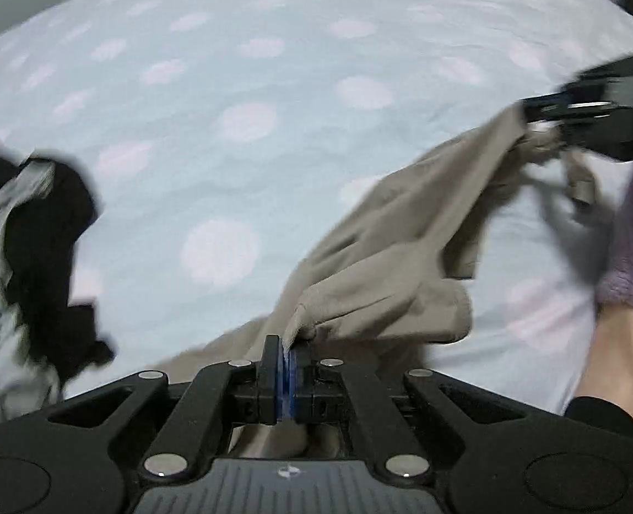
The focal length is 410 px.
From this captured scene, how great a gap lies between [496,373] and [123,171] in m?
0.39

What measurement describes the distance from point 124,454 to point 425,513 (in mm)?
54

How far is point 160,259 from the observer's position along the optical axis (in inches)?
12.87

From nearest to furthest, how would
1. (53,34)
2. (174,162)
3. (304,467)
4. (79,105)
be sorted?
1. (304,467)
2. (174,162)
3. (79,105)
4. (53,34)

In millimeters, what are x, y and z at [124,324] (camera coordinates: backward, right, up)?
(-296, -152, -55)

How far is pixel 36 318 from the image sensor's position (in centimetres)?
28.1

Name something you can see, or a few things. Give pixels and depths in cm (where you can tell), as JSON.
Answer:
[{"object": "beige garment", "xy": [396, 238]}, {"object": "spotted bedspread", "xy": [231, 61], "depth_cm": 47.7}]

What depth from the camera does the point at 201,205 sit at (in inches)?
13.85

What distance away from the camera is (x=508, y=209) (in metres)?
0.33

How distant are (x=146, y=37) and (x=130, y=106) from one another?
0.20 m

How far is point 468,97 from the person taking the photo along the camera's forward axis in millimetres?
418

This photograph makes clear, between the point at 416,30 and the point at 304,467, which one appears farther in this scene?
the point at 416,30

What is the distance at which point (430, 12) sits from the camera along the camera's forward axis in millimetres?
539

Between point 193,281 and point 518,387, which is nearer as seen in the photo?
point 518,387

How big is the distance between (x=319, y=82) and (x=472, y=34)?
0.874 ft

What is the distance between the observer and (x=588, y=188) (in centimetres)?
32.0

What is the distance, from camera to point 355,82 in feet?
1.44

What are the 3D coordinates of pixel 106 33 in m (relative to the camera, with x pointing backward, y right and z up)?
(-0.580, -0.373, 0.403)
